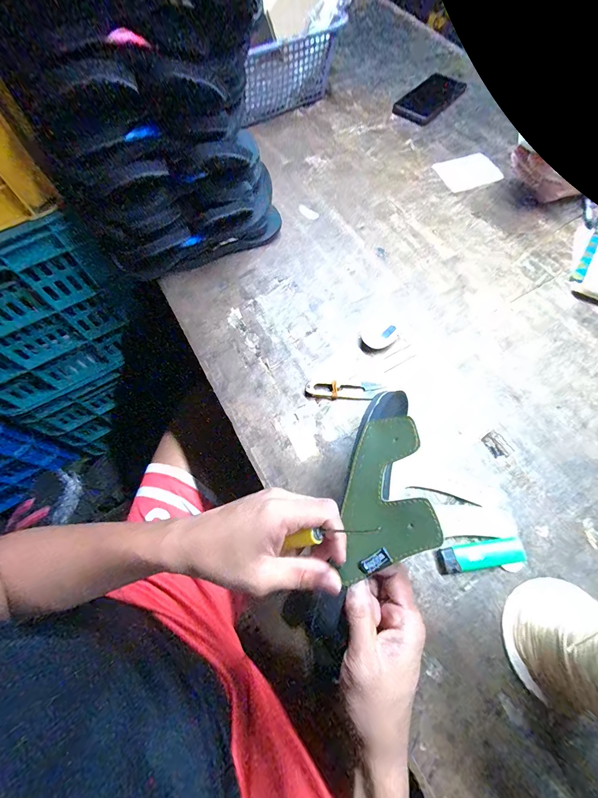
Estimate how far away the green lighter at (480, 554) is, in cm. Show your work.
Edge pixels: (435, 561), (525, 550)
True size across the line of sight ≈ 9.2 cm
Size in the image = √((525 - 435)² + (561 - 550)²) = 91 px
Focal length ≈ 330 px
Distance = focal length · true size / size in the image = 330 · 9.2 / 91 = 33.4 cm
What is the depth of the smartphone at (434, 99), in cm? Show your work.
Edge pixels: (392, 111), (466, 85)
True size across the line of sight ≈ 15.9 cm
Size in the image = √((466 - 392)² + (111 - 85)²) = 78 px
Distance = focal length · true size / size in the image = 330 · 15.9 / 78 = 67.3 cm
